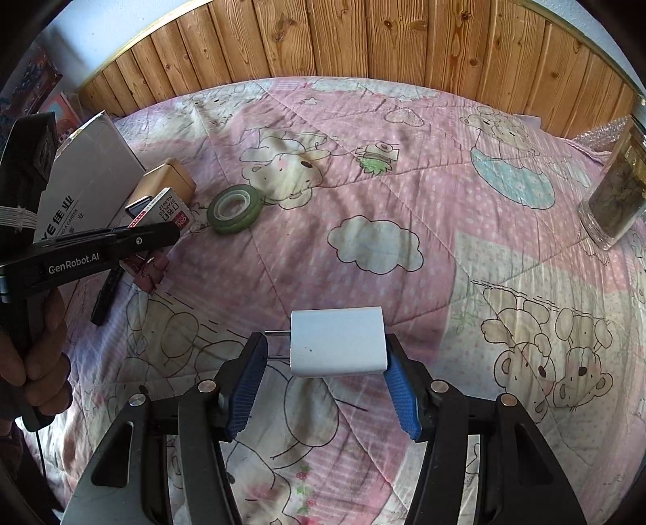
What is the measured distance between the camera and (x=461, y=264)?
0.502 ft

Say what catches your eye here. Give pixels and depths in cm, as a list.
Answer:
- tin (166, 180): 18.6 cm
- pink binder clip (152, 273): 17.1 cm
- tape roll (234, 208): 20.3 cm
- quilt (384, 182): 19.4 cm
- white plug charger (337, 341): 10.4 cm

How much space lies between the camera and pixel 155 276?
176 mm

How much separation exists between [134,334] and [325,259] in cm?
18.2

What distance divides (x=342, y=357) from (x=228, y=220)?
15.1cm

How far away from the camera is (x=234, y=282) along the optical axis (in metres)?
0.176

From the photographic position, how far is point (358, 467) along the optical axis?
0.104 meters

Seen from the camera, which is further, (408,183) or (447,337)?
(408,183)

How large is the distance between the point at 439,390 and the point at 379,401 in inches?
2.33

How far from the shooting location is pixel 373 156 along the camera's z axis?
0.210 m

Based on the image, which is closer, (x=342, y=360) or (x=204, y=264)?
(x=342, y=360)

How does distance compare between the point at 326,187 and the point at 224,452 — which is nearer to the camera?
the point at 224,452

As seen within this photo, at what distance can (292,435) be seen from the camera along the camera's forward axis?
0.118 meters

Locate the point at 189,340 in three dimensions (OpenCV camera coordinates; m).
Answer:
(-0.100, 0.052, 0.160)

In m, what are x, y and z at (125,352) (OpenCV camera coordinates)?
(-0.179, 0.073, 0.160)

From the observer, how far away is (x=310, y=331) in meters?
0.107

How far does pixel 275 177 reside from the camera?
0.721 feet

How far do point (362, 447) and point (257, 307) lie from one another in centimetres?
11.3
